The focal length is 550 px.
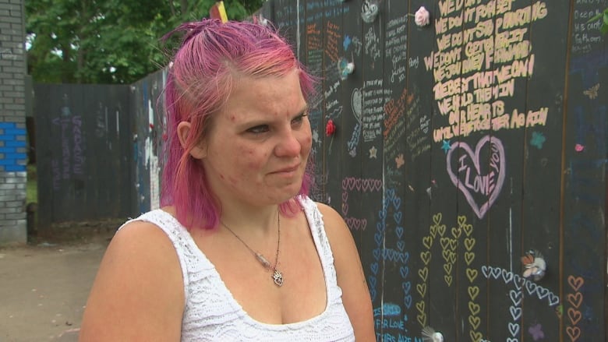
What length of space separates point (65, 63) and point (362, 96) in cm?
1457

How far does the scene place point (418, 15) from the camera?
280cm

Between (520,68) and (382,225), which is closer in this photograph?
(520,68)

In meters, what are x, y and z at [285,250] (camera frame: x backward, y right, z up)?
(-1.54, -0.05, -0.22)

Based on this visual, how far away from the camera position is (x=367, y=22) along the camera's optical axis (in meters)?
3.28

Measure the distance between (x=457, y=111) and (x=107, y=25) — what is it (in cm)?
1186

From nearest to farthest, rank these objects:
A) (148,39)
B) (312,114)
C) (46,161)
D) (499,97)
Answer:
(499,97)
(312,114)
(46,161)
(148,39)

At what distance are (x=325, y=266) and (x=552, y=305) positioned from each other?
109 centimetres

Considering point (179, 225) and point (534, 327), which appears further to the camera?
point (534, 327)

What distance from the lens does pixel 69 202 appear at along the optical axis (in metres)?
9.75

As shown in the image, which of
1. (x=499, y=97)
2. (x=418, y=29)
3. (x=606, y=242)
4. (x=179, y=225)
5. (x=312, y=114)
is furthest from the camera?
(x=312, y=114)

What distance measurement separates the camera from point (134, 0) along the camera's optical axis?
10789 millimetres

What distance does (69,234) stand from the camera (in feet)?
30.9

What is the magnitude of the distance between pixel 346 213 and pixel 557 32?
181 cm

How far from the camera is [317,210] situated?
1.71 metres

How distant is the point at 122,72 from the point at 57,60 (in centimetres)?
298

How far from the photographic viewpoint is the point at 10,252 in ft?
25.9

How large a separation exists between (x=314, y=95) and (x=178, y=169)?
1.79ft

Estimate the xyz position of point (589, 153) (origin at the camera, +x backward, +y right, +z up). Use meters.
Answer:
(-1.97, 1.02, 0.06)

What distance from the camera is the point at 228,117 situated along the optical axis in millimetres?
1324

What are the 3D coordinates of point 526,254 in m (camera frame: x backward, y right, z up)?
(-2.23, 0.90, -0.34)

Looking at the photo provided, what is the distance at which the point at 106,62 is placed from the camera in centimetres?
1347

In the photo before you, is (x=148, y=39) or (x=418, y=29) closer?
(x=418, y=29)
